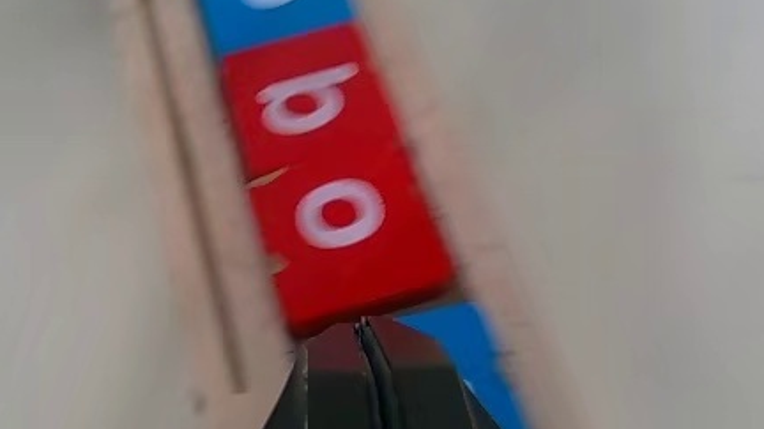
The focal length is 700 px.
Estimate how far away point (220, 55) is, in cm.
13.8
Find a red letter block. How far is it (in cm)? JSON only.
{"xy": [306, 97], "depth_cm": 13.1}
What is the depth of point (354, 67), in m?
0.13
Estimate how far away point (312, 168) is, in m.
0.12
